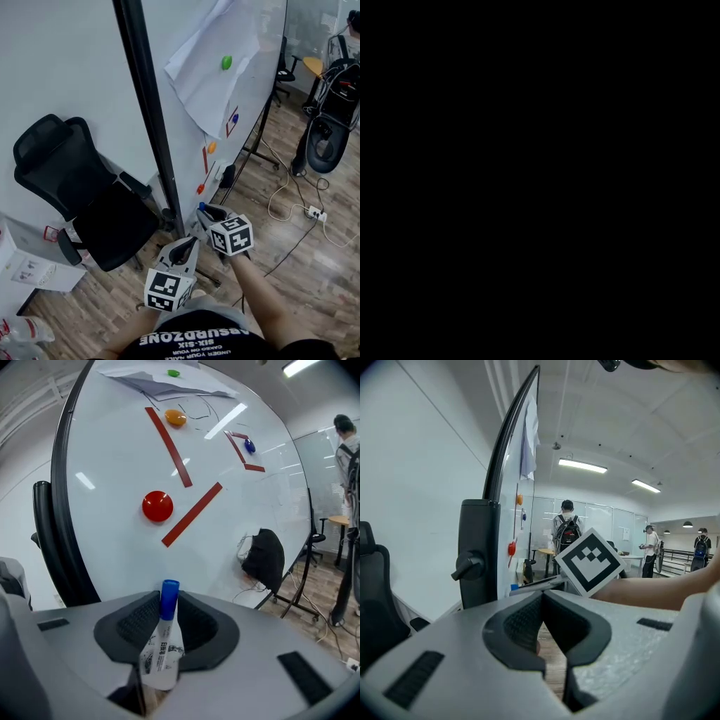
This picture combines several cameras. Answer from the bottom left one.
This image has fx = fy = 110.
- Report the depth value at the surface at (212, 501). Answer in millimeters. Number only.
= 128
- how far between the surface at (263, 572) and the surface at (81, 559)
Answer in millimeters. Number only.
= 207
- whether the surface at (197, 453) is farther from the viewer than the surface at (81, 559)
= Yes
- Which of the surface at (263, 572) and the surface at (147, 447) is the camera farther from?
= surface at (263, 572)
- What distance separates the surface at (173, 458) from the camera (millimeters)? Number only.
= 103
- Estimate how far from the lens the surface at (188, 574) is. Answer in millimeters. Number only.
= 126
